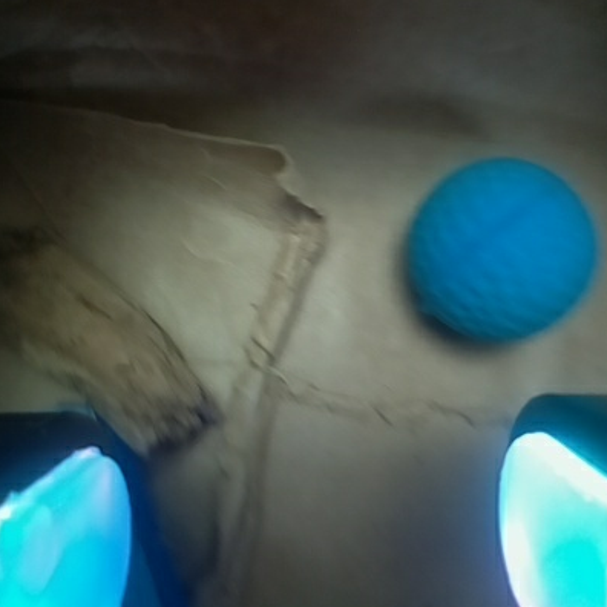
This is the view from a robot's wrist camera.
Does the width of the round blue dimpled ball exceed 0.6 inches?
yes
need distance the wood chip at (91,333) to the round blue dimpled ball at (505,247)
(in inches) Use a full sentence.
The vector from the wood chip to the round blue dimpled ball has a length of 3.3 inches.
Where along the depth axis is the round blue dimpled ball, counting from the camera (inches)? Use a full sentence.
Seen from the camera, the round blue dimpled ball lies at a depth of 3.9 inches.
